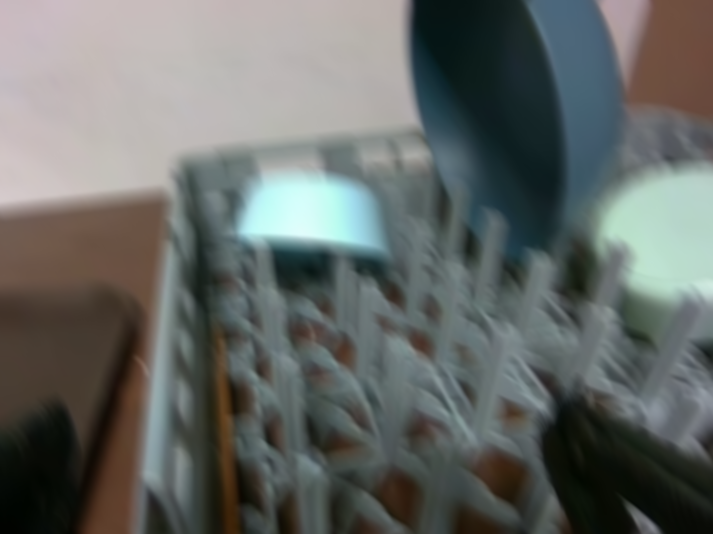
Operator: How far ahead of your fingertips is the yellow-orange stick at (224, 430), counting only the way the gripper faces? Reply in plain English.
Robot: Estimated 134 mm.
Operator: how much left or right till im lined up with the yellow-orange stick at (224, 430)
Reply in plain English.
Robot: 43 mm left or so.
